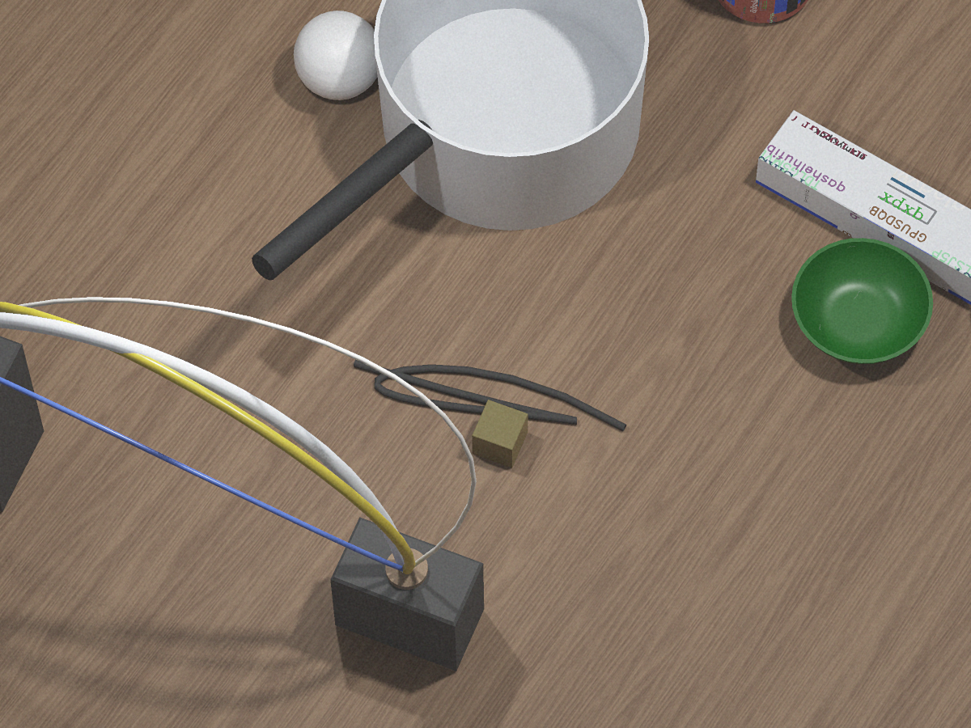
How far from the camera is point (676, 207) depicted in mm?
2875

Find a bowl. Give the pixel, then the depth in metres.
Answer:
(862, 300), 2.834 metres

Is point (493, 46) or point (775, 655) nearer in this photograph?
point (775, 655)

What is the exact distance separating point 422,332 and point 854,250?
32.2 centimetres

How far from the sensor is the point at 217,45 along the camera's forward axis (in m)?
2.941

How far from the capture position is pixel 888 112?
291.1cm

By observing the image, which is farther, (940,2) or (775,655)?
(940,2)

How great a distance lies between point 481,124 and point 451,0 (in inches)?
3.89

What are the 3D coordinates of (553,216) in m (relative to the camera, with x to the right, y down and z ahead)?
(0.051, -0.109, 2.858)

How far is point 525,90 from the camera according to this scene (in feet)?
9.570

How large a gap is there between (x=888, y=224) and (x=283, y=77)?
18.66 inches

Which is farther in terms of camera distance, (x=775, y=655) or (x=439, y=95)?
(x=439, y=95)

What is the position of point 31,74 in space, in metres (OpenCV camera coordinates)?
(-0.344, -0.220, 2.931)

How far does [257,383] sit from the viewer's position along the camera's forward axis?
281.1 centimetres

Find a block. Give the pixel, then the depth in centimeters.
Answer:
[500,433], 275.7 centimeters

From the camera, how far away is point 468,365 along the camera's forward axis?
9.242 ft

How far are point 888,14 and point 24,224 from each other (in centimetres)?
67.4

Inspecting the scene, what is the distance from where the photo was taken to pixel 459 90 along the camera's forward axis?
291.7cm

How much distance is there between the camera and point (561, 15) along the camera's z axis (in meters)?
2.943
